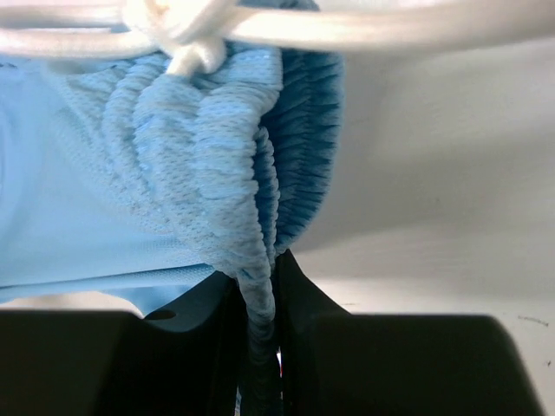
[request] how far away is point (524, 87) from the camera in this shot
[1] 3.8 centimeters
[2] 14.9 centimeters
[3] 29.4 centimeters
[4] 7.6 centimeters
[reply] [2] 14.9 centimeters
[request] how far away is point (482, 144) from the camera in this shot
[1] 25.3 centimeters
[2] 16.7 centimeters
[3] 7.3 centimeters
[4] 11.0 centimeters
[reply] [2] 16.7 centimeters
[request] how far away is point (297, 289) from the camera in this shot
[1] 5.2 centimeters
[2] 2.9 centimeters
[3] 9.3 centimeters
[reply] [3] 9.3 centimeters
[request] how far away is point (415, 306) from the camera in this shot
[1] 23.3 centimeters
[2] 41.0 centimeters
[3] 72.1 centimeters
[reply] [1] 23.3 centimeters
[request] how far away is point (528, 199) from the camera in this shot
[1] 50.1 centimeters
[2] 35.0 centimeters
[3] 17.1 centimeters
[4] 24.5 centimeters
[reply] [3] 17.1 centimeters
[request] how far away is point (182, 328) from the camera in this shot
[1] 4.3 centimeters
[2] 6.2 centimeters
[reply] [2] 6.2 centimeters
